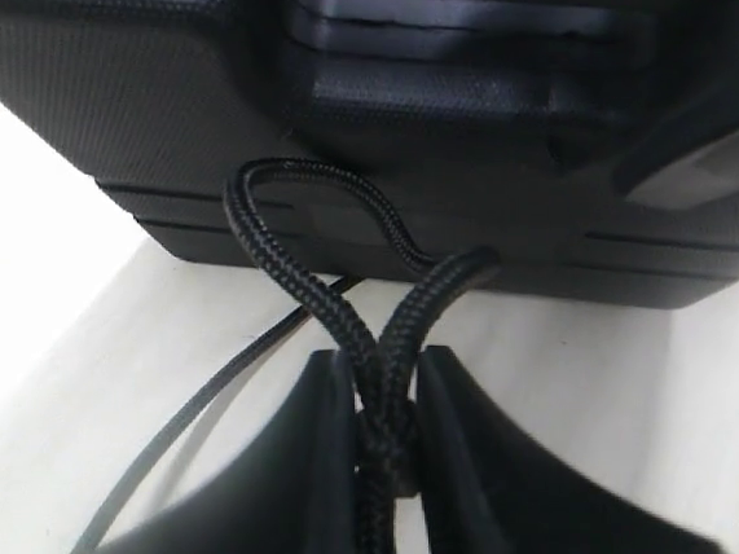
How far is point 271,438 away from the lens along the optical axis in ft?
0.280

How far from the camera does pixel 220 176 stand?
21.4 cm

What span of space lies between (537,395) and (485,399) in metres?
0.226

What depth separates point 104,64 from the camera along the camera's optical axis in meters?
0.155

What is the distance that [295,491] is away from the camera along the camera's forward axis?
71 millimetres

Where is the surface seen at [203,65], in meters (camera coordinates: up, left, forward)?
(0.050, 0.039, 0.150)

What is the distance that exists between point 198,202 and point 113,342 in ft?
0.387

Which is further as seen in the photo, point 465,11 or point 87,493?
point 87,493

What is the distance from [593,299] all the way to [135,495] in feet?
0.749

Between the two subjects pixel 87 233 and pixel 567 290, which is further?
pixel 87 233

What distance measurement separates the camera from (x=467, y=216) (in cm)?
22.3

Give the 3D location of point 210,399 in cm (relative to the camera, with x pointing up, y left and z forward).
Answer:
(-5.8, 7.5, 30.6)

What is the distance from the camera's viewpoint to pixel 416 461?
11.0 cm

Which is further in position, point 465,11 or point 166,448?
point 166,448

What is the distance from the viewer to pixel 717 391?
0.312 metres

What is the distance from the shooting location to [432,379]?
101 millimetres

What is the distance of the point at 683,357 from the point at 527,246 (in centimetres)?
13.1

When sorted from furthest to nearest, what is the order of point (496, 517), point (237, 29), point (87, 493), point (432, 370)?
point (87, 493) > point (237, 29) > point (432, 370) > point (496, 517)

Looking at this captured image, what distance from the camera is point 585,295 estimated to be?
11.83 inches

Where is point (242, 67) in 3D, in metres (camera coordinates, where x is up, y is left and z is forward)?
(0.050, 0.031, 0.153)

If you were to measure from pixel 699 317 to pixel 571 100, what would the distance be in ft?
0.703

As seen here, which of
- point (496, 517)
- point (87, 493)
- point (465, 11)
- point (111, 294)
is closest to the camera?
point (496, 517)

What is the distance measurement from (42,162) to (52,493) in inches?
7.28
